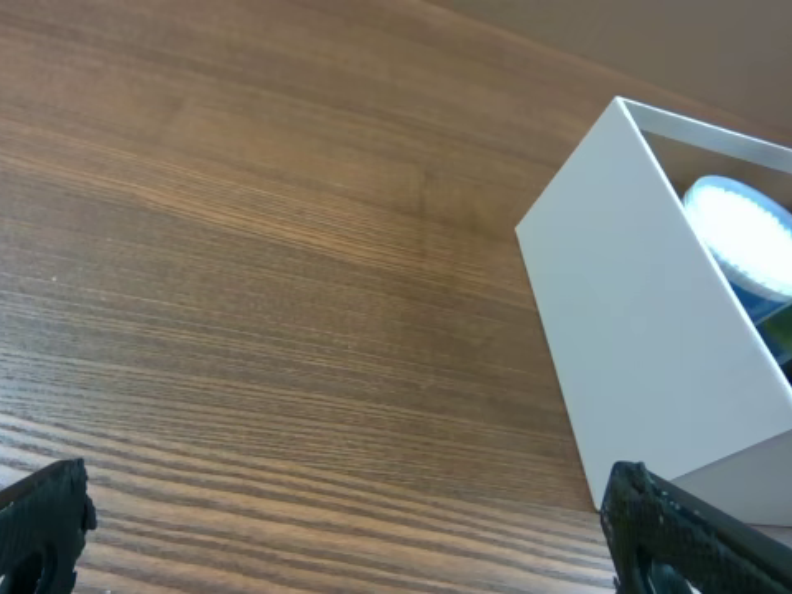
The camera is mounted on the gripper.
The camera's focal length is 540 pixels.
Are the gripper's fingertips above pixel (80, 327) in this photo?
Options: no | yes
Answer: no
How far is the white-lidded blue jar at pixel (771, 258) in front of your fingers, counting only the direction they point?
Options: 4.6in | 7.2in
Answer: 7.2in
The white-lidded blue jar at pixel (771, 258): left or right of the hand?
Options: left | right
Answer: right
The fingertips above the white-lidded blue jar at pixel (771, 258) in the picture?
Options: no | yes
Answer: no
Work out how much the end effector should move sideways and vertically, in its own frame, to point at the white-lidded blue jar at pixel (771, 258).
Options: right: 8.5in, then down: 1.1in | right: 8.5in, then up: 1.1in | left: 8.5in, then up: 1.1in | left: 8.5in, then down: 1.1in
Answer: right: 8.5in, then down: 1.1in
